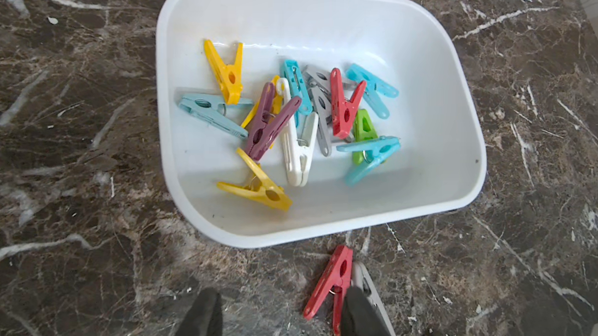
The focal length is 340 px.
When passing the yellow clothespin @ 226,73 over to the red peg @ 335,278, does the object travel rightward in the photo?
yes

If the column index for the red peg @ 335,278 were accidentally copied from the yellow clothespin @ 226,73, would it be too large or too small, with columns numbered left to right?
too small

